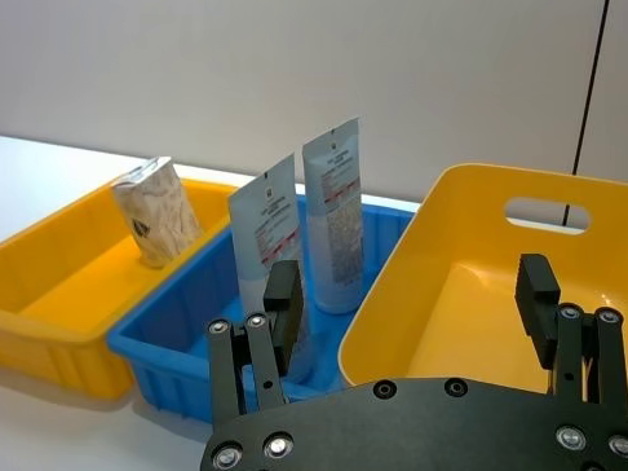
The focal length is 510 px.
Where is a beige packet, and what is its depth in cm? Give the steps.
Position in the image: (155, 211)
Edge pixels: (128, 226), (188, 198)
Span in the image = √((188 - 128)² + (226 - 198)²) = 66 px
Real span ≈ 6.2 cm
Distance from the camera = focal length × real span / span in the image = 510 × 6.2 / 66 = 47.9 cm
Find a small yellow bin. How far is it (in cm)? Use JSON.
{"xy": [39, 294], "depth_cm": 49.0}
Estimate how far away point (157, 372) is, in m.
0.333
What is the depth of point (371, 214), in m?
0.507
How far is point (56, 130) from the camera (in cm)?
82.7
